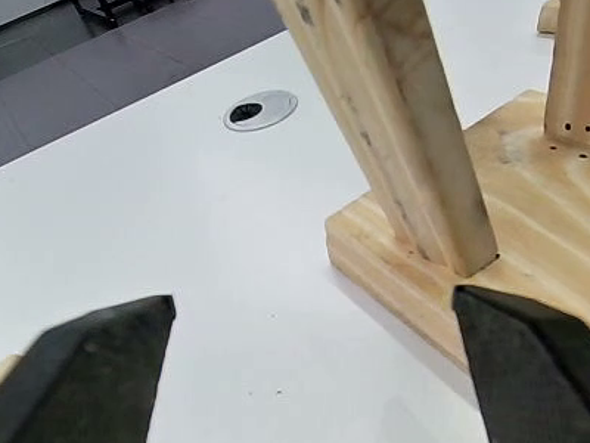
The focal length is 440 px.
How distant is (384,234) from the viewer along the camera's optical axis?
199 mm

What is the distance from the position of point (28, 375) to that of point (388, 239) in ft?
0.521

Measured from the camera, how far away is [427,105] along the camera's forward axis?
0.441 ft

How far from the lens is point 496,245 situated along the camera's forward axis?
0.171 metres

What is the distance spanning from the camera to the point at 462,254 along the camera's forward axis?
0.165 meters

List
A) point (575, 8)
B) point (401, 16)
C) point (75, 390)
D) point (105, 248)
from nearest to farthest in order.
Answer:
point (75, 390) → point (401, 16) → point (575, 8) → point (105, 248)

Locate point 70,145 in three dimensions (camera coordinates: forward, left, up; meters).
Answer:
(0.400, 0.197, 0.065)

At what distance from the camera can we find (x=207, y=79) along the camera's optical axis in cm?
44.0

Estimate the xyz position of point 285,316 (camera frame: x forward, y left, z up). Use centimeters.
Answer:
(20.6, 0.4, -4.5)

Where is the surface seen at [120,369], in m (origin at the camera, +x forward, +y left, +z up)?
(0.072, 0.030, -0.025)

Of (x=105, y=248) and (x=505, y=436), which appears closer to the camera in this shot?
(x=505, y=436)

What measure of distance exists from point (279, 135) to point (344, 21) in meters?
0.219

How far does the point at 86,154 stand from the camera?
1.254ft

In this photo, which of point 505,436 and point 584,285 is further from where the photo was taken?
point 584,285

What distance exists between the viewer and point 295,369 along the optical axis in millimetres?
183

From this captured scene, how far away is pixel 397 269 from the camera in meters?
0.183

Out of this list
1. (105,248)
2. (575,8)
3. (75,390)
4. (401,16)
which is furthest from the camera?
(105,248)

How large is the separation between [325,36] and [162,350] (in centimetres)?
9.6

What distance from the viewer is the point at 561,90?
206 mm

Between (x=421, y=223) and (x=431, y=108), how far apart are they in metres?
0.046

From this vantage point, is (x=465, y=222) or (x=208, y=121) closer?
(x=465, y=222)

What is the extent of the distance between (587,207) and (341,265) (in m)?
0.102

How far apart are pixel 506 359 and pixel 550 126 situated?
0.591 feet
